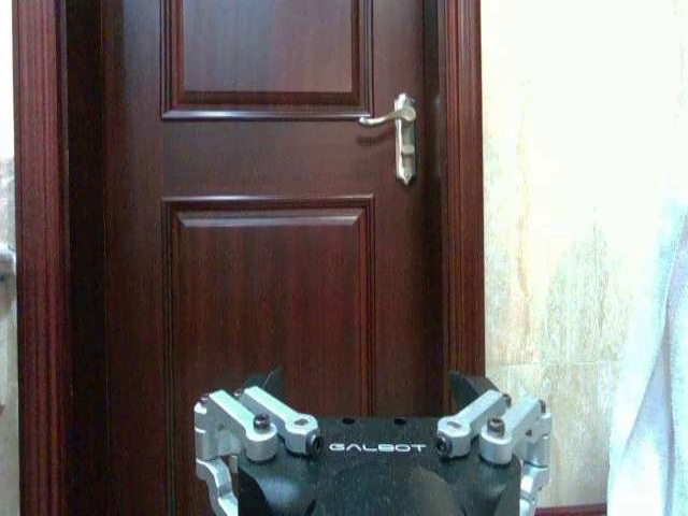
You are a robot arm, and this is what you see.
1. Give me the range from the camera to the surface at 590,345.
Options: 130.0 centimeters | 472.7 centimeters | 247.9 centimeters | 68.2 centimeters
68.2 centimeters
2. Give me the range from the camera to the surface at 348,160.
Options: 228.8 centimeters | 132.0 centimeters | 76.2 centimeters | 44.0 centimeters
76.2 centimeters
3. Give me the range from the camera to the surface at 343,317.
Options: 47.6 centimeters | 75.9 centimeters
75.9 centimeters
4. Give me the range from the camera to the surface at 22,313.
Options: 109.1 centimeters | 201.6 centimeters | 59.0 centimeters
59.0 centimeters
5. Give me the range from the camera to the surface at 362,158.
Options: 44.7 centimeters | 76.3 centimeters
76.3 centimeters
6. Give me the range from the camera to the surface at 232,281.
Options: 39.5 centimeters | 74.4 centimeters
74.4 centimeters
